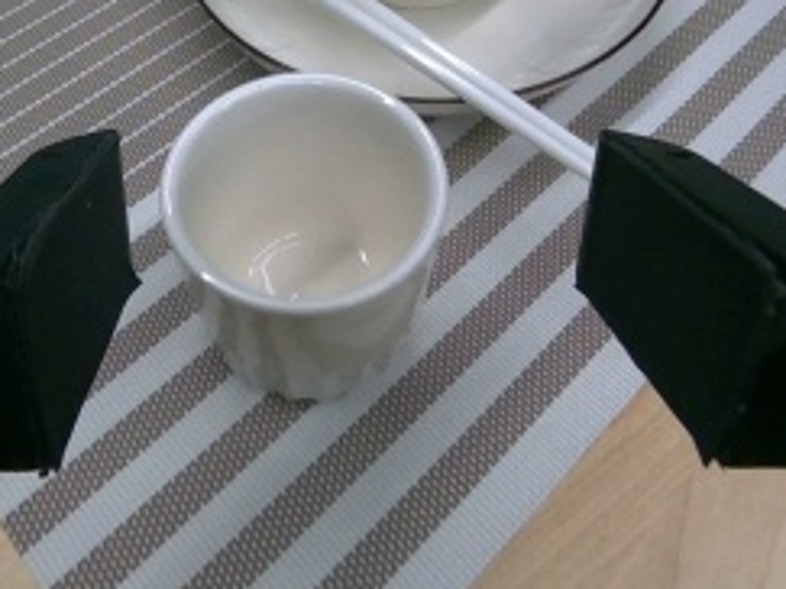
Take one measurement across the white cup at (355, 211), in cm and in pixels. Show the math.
True span ≈ 6.0 cm
Opposite edges: (196, 283), (446, 170)
Span in the image = √((446 − 196)² + (283 − 170)²) = 274 px
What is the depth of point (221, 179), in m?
0.189
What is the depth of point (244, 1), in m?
0.270
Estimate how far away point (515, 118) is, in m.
0.204
